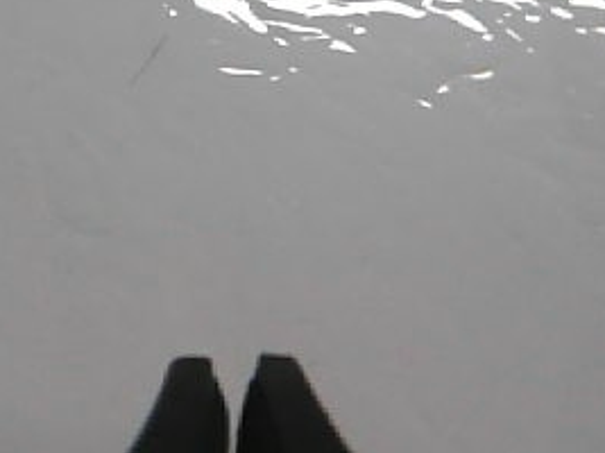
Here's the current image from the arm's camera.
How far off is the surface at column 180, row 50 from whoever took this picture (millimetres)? The depth is 287mm.
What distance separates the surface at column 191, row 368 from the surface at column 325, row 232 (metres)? About 0.175m, straight-line.
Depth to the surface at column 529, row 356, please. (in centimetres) 28.3cm.
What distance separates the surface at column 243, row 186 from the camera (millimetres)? 281mm from the camera.
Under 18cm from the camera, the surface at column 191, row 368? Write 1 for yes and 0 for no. 1
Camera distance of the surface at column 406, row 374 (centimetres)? I'd say 27.7cm.
